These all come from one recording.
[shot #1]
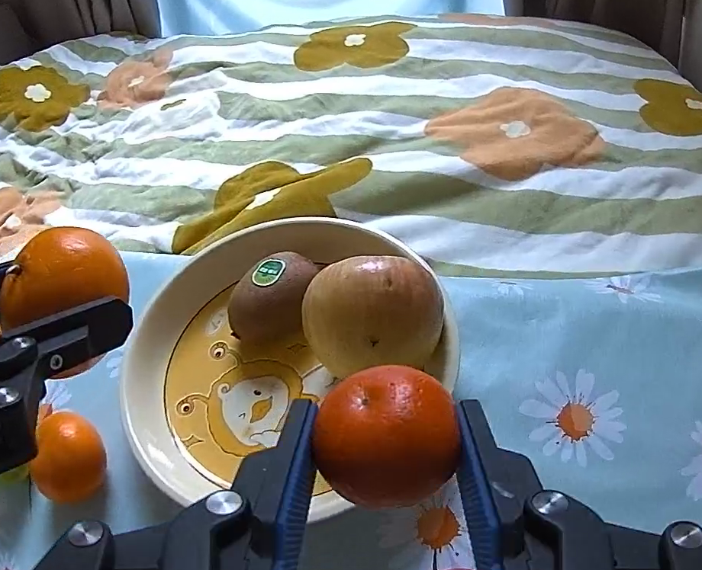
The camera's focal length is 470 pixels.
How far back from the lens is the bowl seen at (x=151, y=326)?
28.2 centimeters
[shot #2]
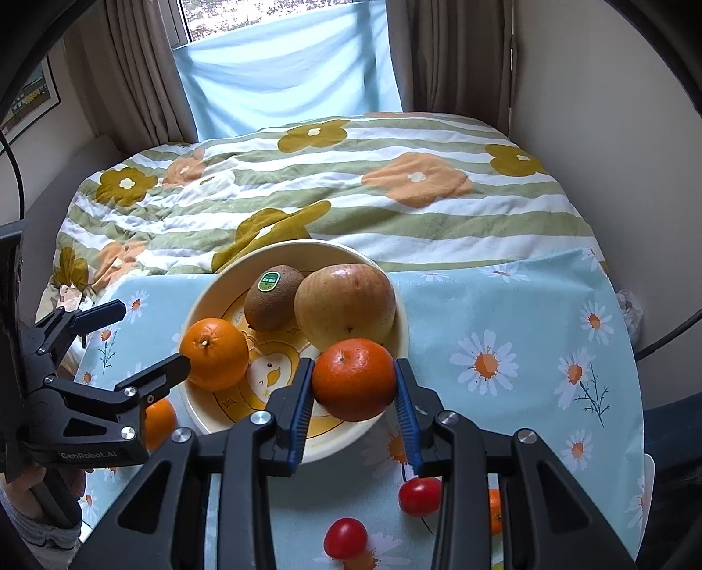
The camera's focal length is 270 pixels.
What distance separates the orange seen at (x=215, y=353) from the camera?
18.0 centimeters
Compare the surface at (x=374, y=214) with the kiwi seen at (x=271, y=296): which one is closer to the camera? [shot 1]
The kiwi seen at (x=271, y=296)
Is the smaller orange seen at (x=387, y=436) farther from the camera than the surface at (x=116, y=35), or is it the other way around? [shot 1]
The surface at (x=116, y=35)
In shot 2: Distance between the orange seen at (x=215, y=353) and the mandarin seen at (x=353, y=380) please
13.2 centimeters
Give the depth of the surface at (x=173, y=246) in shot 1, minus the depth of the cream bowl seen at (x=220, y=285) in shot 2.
41.6 centimeters
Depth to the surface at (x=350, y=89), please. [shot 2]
105.0 centimeters
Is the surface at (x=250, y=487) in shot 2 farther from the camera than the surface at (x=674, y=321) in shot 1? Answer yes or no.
No
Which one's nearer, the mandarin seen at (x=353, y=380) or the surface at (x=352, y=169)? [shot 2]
The mandarin seen at (x=353, y=380)
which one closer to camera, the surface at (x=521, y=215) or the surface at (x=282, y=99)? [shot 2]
The surface at (x=521, y=215)
